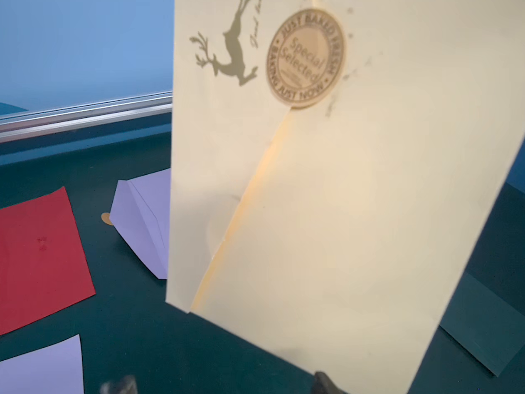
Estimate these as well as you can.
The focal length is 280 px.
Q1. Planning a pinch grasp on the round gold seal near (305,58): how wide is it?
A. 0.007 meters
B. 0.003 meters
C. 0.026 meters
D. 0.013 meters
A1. C

